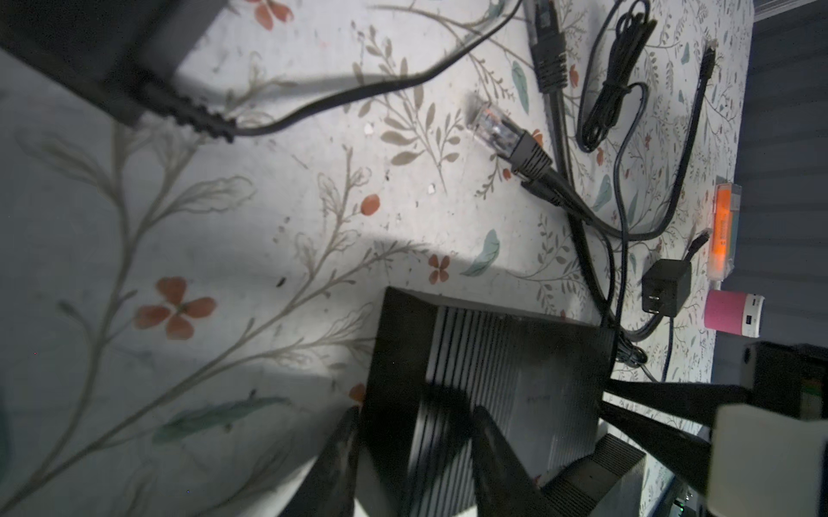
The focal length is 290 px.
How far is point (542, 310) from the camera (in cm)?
17.1
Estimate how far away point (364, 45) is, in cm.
9.2
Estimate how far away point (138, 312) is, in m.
0.065
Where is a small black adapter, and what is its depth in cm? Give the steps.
Position in the image: (665, 281)
Edge pixels: (664, 315), (668, 259)
Apparent size = sqrt((668 - 664)^2 + (315 - 259)^2) = 56 px
Actual size ≈ 5.4 cm
Distance = focal length * actual size / apparent size = 290 * 5.4 / 56 = 28.0 cm
